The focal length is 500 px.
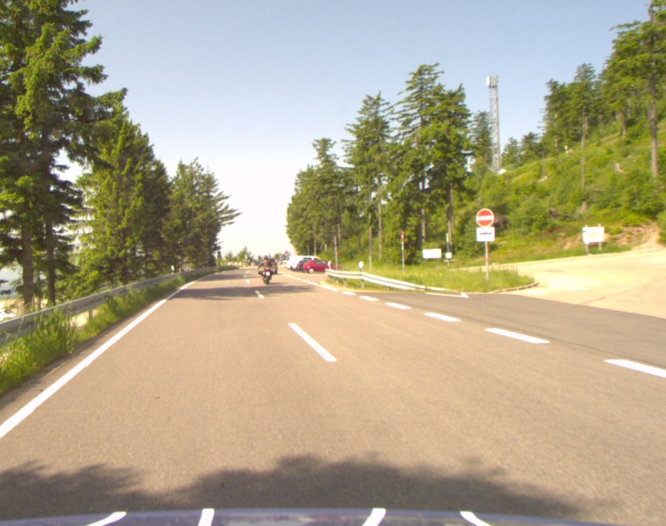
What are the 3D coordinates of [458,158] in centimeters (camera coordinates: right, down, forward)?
(1166, -1052, 5570)

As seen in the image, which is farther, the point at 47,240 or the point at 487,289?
the point at 487,289

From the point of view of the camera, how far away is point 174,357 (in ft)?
26.6

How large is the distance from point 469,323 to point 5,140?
15331mm

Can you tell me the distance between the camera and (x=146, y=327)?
11526 mm

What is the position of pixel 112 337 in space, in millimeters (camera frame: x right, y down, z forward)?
(-4690, 1593, 9924)

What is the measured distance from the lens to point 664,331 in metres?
11.0

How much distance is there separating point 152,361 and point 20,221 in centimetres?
1153

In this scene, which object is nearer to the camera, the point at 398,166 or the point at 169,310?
the point at 169,310

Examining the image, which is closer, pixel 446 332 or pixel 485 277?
pixel 446 332

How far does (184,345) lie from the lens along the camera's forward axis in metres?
9.18

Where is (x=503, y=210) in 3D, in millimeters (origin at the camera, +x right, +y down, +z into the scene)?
(21377, -7086, 75716)

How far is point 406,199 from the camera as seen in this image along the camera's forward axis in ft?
177

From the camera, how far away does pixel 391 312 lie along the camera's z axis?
14.5 meters

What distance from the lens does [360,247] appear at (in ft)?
260

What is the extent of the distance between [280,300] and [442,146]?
40501mm

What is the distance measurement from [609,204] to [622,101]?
10.3 meters

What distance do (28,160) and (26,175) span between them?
356cm

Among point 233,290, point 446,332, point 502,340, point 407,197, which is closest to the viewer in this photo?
point 502,340

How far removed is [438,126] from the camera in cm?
5516

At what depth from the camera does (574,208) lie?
54639mm

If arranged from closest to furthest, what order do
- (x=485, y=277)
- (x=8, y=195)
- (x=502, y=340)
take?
(x=502, y=340)
(x=8, y=195)
(x=485, y=277)

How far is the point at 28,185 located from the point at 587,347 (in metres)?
15.0
